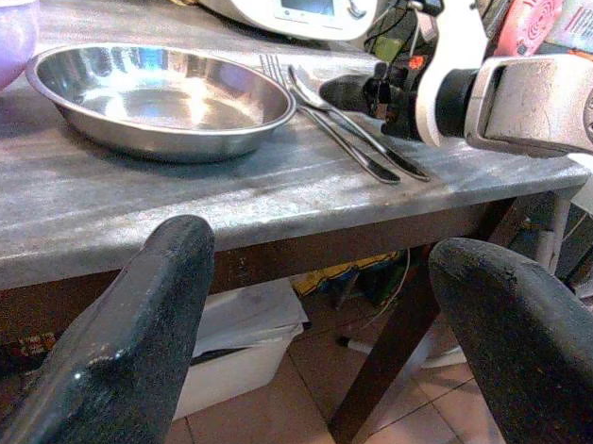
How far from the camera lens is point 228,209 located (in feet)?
0.67

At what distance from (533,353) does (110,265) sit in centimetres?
16.5

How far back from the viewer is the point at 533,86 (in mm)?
208

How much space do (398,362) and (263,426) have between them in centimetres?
40.1

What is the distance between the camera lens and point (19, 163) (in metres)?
0.20

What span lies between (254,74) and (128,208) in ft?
0.54

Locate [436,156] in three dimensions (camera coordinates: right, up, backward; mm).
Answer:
(119, 55, -322)

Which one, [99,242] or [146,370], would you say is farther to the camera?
[99,242]

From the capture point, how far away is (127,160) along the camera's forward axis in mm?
217

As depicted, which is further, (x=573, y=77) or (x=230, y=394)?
(x=230, y=394)

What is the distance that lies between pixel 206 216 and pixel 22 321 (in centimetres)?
9.9

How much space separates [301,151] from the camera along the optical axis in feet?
0.90

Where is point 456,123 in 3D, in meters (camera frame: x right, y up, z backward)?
(0.106, 0.065, -0.250)

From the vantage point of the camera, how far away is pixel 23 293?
0.559 feet

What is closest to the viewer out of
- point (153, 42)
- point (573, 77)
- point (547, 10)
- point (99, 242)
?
point (99, 242)

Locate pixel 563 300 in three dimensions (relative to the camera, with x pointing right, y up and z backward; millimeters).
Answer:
(47, -14, -66)

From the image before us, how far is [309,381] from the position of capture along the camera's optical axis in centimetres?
92.8

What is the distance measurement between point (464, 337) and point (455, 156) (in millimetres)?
280

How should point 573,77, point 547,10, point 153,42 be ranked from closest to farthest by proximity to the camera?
point 573,77 < point 153,42 < point 547,10

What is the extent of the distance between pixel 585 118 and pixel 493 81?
2.11 inches

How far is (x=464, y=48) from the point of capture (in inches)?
9.97

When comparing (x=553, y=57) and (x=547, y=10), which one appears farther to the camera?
(x=547, y=10)

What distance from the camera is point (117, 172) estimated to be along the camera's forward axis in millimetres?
207
